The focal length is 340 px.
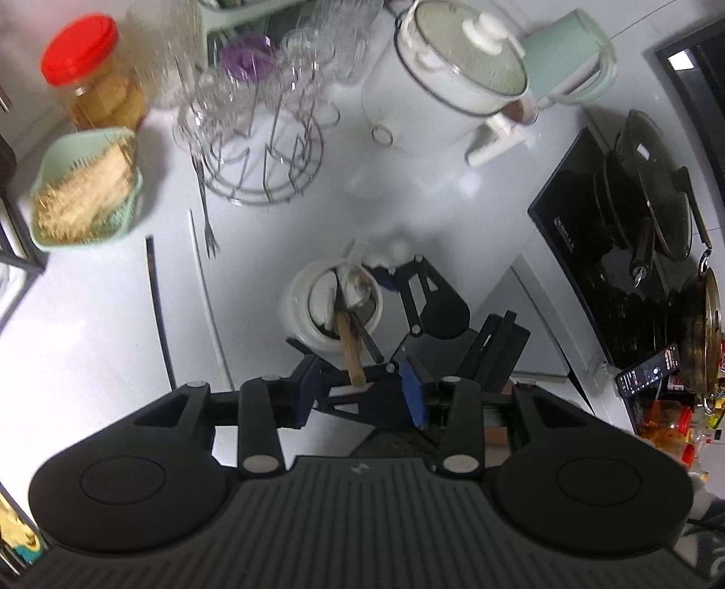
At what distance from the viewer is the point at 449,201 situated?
487 mm

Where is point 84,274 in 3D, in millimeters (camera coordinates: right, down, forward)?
(-327, -13, 304)

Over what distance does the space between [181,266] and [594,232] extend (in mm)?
763

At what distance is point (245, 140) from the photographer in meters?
0.390

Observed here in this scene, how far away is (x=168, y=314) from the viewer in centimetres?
33.9

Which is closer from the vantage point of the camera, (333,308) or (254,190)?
(333,308)

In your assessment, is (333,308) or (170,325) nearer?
(333,308)

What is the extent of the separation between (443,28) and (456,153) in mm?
233

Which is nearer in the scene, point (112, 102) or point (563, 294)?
point (112, 102)

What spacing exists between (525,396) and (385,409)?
0.191 metres

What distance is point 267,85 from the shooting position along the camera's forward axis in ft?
1.001

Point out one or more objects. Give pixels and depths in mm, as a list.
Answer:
- white ceramic utensil jar (333, 308): 268 mm
- fork (206, 213): 366 mm

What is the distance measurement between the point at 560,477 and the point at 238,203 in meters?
0.401

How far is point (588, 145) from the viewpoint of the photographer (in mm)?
668

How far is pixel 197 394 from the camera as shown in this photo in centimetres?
8.6

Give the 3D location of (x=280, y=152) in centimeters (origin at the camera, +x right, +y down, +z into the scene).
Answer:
(-10.3, -16.9, 40.3)

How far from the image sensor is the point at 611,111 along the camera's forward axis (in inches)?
26.12

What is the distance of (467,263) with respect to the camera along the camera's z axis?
1.591 feet
